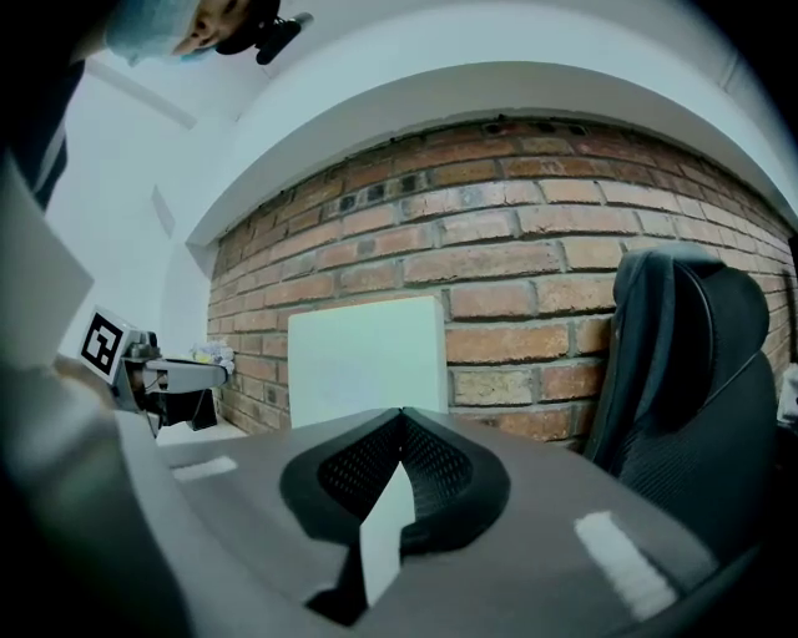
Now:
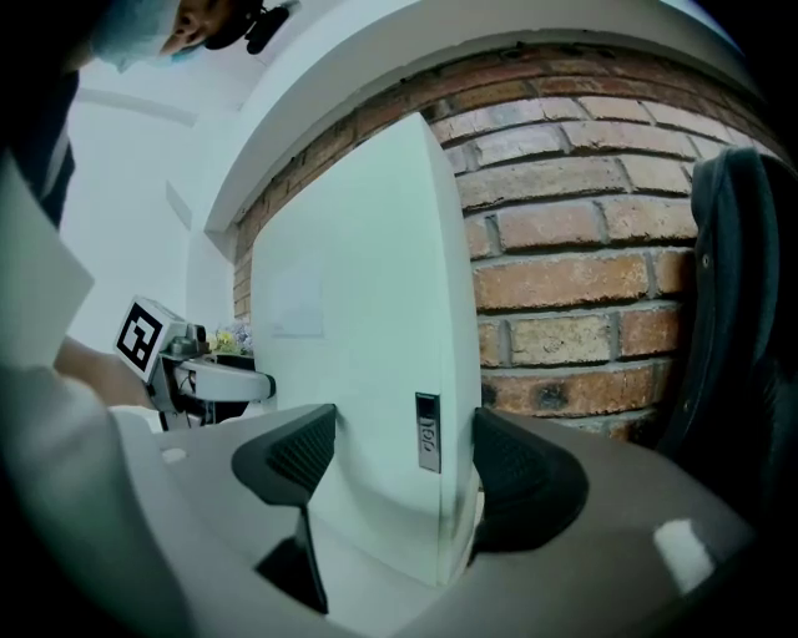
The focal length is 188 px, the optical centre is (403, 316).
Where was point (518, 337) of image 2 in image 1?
[459, 384]
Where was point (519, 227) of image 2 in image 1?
[466, 301]
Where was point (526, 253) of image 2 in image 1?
[469, 321]
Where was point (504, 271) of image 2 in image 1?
[451, 334]
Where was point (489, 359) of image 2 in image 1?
hidden
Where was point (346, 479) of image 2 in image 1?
hidden
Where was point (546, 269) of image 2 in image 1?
[483, 335]
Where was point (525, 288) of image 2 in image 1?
[466, 348]
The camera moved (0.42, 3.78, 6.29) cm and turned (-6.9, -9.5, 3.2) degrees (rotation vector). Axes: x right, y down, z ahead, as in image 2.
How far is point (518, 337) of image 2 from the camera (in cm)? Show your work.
In image 1: (459, 384)
Lens distortion: too large to triangulate
Depth by eye ≈ 17.7 cm
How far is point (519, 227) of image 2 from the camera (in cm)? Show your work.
In image 1: (466, 301)
Lens distortion: too large to triangulate
Depth by eye ≈ 17.1 cm
